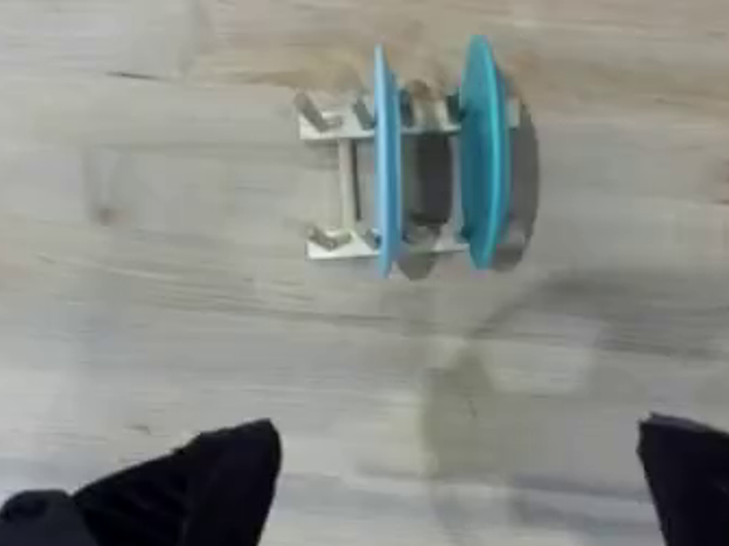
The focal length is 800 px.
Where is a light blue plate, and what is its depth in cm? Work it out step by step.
Location: (388, 94)
Edge pixels: (387, 59), (390, 268)
Span in pixels = √((390 − 387)² + (268 − 59)²) = 209 px
True span ≈ 9.8 cm
Depth = focal length × true span ÷ span in pixels = 800 × 9.8 ÷ 209 = 37.5 cm
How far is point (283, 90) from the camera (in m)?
0.472
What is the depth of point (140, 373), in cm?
48.6
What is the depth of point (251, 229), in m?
0.478
